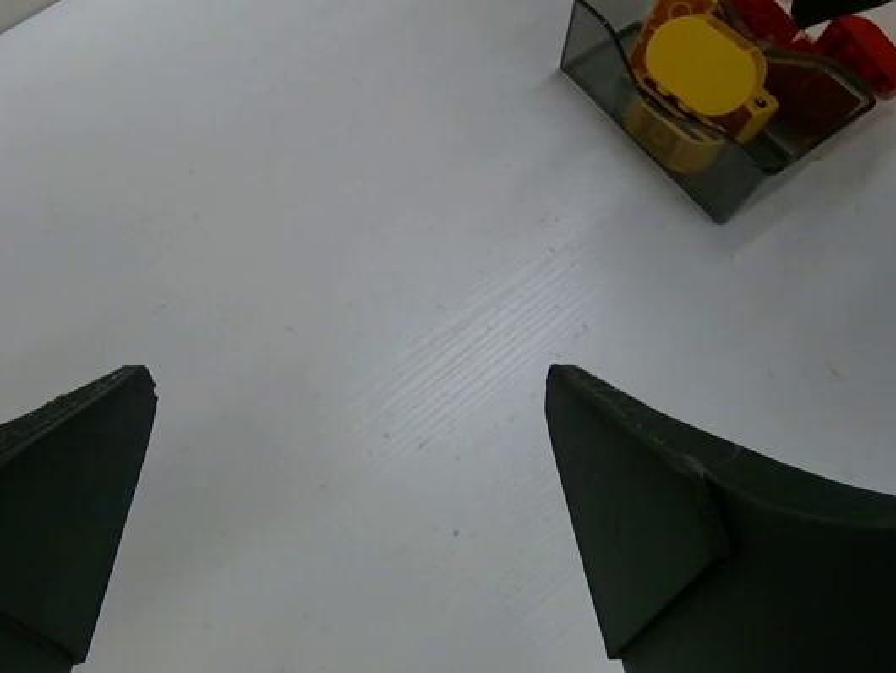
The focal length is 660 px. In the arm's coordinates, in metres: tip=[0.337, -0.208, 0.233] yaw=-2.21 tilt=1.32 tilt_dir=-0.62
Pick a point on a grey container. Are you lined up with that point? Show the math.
Grey container: at (594, 34)
Going straight down, the gripper lands at: (391, 510)
Offset right in the image ≈ 0.132 m
Offset up in the image ≈ 0.267 m
Image right, in the arm's axes = (cos(yaw), sin(yaw)) = (cos(-2.21), sin(-2.21)) = (-0.597, -0.803)
Image up, in the arm's axes = (-sin(yaw), cos(yaw)) = (0.803, -0.597)
Move = offset right × image right + offset up × image up = 0.132 × (-0.597, -0.803) + 0.267 × (0.803, -0.597) = (0.136, -0.265) m
New position = tip + move = (0.337, -0.208) + (0.136, -0.265) = (0.473, -0.473) m
Length of the move = √(0.136² + (-0.265)²) = 0.298 m
Lined up (within 0.02 m)? 0.298 ≥ 0.02, so no
